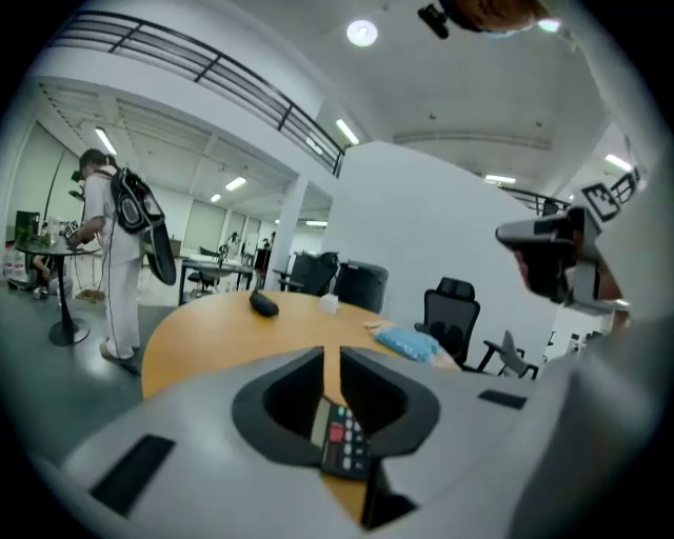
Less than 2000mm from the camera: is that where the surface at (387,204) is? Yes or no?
no
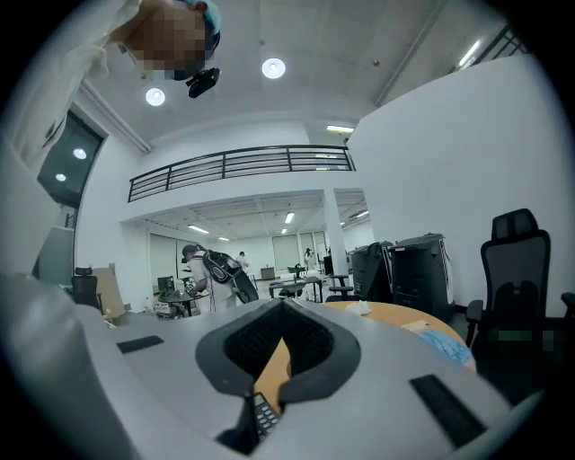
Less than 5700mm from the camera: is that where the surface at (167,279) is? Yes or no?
yes
